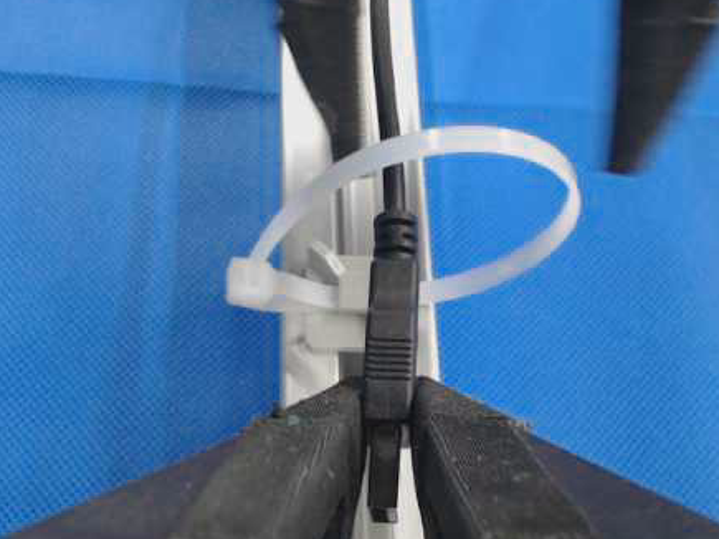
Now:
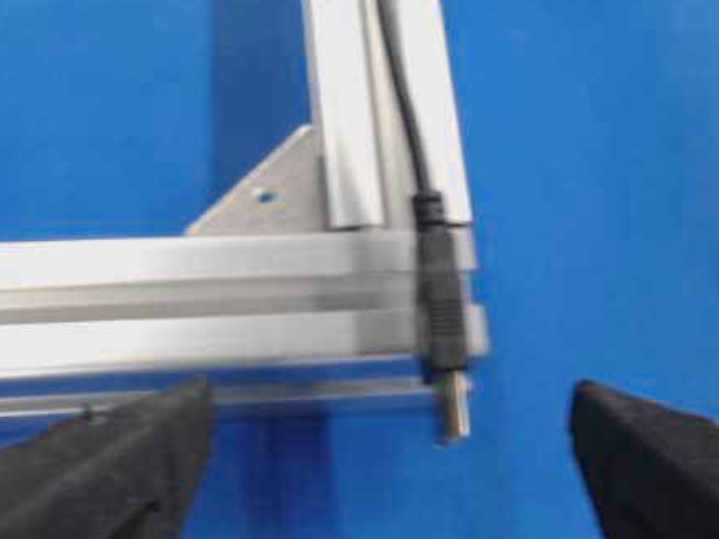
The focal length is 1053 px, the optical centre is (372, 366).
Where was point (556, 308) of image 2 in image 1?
out of view
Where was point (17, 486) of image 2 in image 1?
on the gripper
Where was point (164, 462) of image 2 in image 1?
on the gripper
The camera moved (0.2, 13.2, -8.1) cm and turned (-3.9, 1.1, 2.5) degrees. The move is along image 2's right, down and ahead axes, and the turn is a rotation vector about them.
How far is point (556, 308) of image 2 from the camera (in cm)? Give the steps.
Match in image 1: out of view, so can't triangulate
Depth by eye ≈ 25.1 cm
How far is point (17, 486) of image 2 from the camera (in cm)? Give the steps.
Match in image 1: it moves with the camera, so can't triangulate
Depth by eye ≈ 9.8 cm
